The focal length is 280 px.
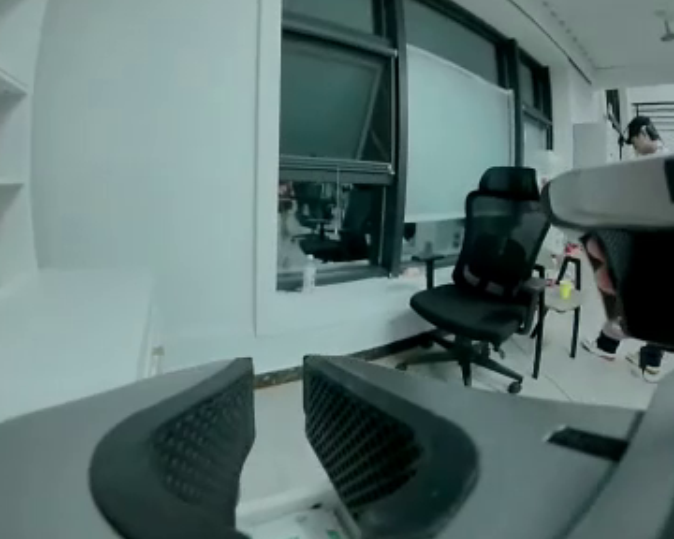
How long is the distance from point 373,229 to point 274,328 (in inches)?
39.19

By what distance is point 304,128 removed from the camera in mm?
1380

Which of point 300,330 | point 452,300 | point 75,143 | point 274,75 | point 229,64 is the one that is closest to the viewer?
point 75,143

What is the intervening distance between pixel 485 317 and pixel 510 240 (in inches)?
18.76

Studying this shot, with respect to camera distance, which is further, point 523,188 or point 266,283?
point 523,188

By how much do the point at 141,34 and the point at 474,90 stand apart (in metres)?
2.40

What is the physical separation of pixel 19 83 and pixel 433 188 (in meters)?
2.20

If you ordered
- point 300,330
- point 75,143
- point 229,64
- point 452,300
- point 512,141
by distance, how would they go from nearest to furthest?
point 75,143 < point 229,64 < point 300,330 < point 452,300 < point 512,141

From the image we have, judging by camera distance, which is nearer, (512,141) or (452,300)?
(452,300)

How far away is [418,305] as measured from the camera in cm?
139.8

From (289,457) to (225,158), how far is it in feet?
3.86

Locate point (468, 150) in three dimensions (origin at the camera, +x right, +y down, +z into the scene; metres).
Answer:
(1.093, -0.909, 2.127)

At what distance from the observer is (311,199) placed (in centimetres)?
159.0

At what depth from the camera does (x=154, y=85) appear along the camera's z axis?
70.6 cm

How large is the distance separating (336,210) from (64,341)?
5.100ft

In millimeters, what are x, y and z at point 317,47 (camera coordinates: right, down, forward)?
(-53, -1205, 1269)

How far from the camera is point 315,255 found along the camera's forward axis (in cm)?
173.2

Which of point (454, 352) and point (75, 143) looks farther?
point (454, 352)

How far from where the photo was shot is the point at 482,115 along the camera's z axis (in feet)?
7.03

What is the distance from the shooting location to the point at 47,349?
259mm

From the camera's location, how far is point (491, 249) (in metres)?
1.54

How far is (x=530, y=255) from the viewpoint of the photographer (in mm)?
1406

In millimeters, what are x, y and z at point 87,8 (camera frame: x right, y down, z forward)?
(-808, -886, 461)
